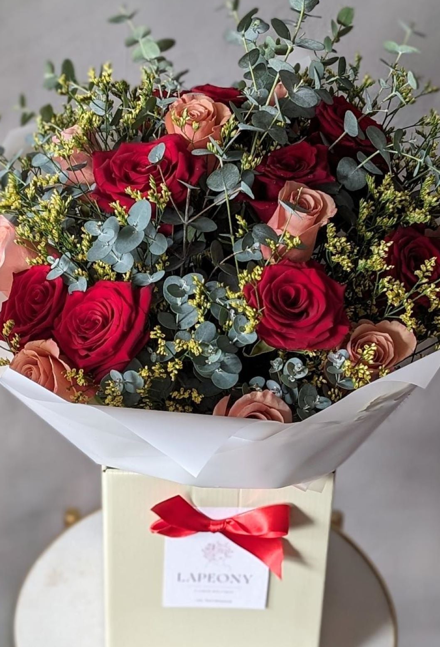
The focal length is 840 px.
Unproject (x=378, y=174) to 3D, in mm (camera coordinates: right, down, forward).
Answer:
(145, -137, 779)

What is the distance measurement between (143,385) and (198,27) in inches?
29.0

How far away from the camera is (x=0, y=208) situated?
0.80m

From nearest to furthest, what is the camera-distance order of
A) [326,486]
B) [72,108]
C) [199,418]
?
[199,418], [326,486], [72,108]

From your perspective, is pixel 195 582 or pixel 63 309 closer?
pixel 63 309

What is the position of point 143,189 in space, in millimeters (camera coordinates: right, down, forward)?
(-66, -115, 730)

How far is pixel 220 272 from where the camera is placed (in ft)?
2.60

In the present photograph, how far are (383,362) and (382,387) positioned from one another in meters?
0.03

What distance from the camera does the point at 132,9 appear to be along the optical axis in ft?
4.14

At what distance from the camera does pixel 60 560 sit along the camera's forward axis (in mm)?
1156

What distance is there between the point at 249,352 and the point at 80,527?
1.85 feet

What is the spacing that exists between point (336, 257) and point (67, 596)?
0.63 m

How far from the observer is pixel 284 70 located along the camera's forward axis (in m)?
0.74

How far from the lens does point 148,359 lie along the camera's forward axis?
2.48 feet

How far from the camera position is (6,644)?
1565 millimetres

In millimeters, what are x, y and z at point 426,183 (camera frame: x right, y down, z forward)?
(187, -127, 770)

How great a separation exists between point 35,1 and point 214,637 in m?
0.93

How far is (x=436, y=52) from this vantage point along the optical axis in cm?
125

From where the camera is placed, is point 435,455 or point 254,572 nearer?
point 254,572

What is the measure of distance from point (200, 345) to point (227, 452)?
95mm

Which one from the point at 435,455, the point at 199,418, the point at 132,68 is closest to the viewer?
the point at 199,418

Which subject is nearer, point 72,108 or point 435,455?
point 72,108

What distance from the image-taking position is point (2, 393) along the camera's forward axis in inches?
59.2
